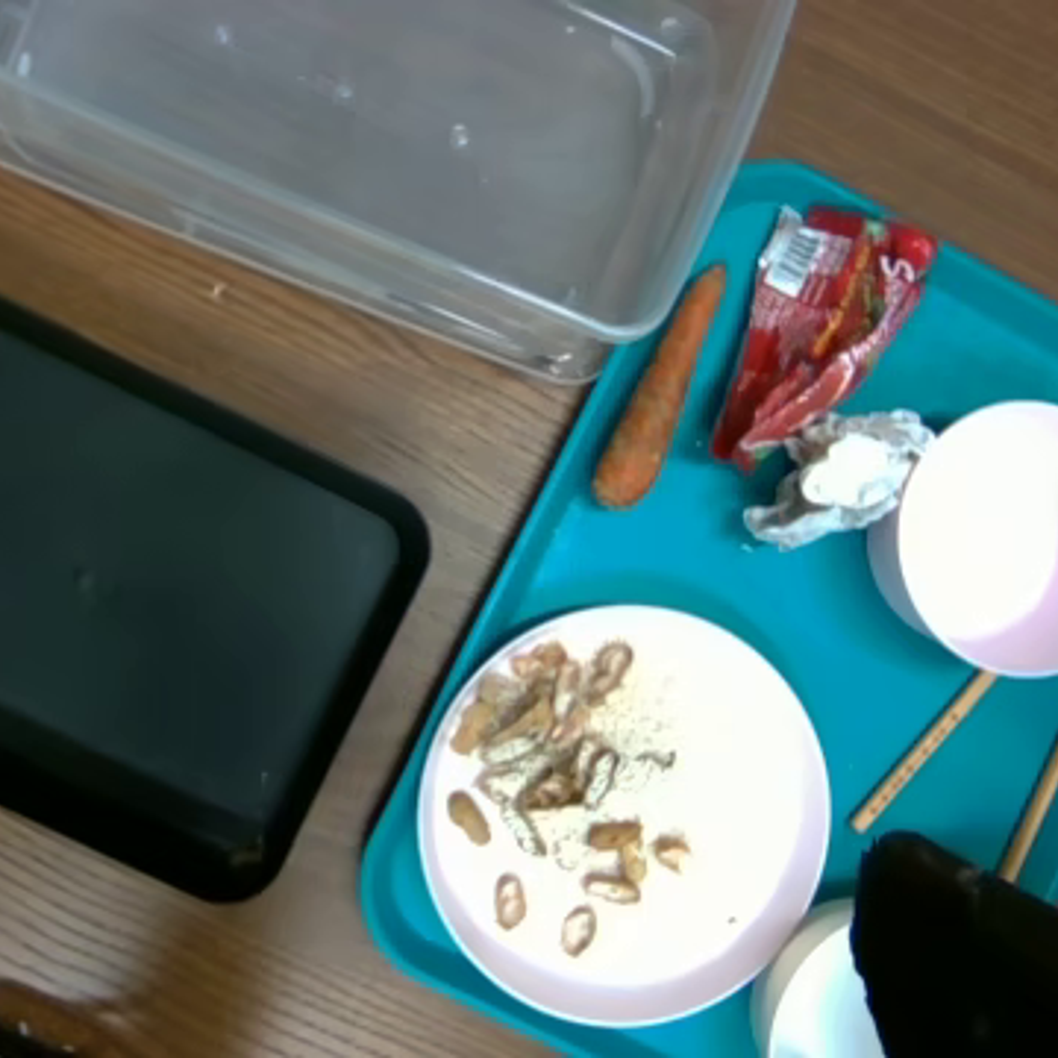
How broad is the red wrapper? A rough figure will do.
59 mm
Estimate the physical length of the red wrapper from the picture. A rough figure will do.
117 mm
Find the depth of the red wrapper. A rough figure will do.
438 mm
